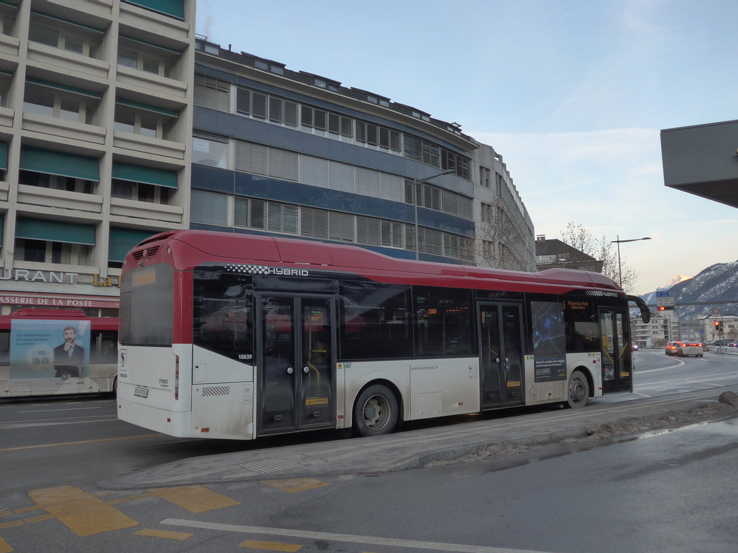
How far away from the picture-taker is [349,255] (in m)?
10.5

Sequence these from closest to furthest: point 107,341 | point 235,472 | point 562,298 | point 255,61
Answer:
point 235,472, point 562,298, point 107,341, point 255,61

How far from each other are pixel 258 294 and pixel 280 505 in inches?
154

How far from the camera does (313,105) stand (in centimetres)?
3416

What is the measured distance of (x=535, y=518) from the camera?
541 centimetres

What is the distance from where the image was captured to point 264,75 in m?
31.8

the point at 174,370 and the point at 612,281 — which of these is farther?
the point at 612,281

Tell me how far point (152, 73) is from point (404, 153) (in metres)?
15.8

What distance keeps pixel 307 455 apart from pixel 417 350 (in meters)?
3.63

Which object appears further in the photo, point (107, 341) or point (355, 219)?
point (355, 219)

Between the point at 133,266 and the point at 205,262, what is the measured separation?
67.9 inches

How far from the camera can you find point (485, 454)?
8.11 metres

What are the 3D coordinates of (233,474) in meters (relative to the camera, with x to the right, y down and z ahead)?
(-1.58, 2.30, 7.06)

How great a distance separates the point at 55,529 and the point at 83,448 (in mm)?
4648

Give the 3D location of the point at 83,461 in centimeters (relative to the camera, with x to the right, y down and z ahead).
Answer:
(-397, 258, 845)

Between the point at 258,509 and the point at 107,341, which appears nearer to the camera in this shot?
the point at 258,509

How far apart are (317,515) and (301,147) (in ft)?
96.1

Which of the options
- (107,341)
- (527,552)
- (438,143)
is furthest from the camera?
(438,143)

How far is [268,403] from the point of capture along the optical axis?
9039mm

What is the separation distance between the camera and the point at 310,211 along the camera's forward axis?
109ft

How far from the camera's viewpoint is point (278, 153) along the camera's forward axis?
32312mm

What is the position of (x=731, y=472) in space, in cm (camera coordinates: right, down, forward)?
(430, 232, 720)

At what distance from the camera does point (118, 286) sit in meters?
27.7
